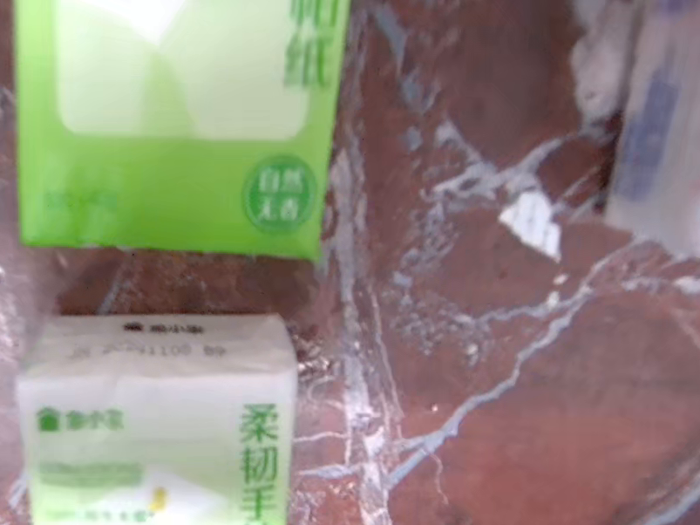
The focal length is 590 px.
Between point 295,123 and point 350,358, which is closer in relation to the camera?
point 295,123

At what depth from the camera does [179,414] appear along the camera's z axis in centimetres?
10.6

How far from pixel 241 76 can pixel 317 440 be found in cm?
8.9

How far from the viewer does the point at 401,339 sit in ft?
0.485

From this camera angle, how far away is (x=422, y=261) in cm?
14.3

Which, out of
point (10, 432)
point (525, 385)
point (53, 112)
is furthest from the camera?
point (525, 385)

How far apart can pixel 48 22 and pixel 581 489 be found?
6.31 inches

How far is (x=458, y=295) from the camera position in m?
0.148

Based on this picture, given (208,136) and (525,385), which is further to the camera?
(525,385)

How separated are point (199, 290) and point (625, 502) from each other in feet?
0.390

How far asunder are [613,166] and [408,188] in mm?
42

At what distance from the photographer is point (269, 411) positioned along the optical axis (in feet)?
0.365

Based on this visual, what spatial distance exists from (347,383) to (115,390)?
2.42 inches

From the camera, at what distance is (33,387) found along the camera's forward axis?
9.6cm

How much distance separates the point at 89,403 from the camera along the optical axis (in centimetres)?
10.0

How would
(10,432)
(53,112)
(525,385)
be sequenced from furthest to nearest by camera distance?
(525,385) > (10,432) > (53,112)

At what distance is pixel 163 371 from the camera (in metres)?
0.105

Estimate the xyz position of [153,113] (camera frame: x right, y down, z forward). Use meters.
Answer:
(-0.030, -0.022, 0.089)

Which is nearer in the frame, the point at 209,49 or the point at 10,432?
the point at 209,49

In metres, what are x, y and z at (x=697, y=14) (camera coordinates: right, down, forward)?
(0.054, -0.039, 0.127)

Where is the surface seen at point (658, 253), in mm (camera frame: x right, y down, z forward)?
(62, -2, 159)

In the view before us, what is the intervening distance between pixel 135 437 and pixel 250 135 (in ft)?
0.183

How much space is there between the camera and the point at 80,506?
0.342 feet
